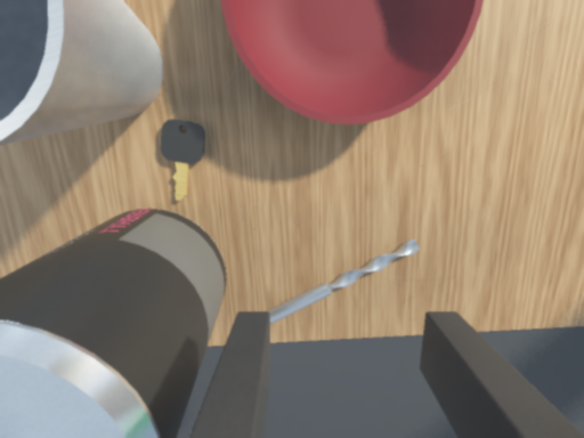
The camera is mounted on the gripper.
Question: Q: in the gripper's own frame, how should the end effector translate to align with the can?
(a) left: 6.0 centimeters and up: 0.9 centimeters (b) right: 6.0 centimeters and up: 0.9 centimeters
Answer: (a)

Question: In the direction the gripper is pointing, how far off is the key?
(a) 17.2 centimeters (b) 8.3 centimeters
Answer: (b)

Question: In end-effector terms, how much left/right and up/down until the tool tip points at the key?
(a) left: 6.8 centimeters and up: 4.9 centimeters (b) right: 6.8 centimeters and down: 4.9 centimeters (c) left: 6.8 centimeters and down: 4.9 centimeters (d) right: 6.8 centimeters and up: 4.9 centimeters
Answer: (a)

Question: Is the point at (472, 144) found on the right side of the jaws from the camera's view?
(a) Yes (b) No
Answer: (a)

